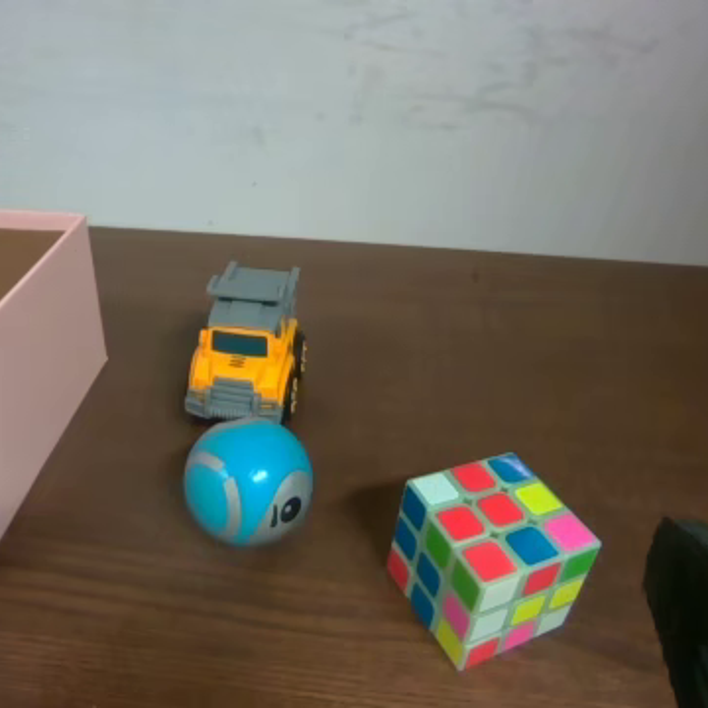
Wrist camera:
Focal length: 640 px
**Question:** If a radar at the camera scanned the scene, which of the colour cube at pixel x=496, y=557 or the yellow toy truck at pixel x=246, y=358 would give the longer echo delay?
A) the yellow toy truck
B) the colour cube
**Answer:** A

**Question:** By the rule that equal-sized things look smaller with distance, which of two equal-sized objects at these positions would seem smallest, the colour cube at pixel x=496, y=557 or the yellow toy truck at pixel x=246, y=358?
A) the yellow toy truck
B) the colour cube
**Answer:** A

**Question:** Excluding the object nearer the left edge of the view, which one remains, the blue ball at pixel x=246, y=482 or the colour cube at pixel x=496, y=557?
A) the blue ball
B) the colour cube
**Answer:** B

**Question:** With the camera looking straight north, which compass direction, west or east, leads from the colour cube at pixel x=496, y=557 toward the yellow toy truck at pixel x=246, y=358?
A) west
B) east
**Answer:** A

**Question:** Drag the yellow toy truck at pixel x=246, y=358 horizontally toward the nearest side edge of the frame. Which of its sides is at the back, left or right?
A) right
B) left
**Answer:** A

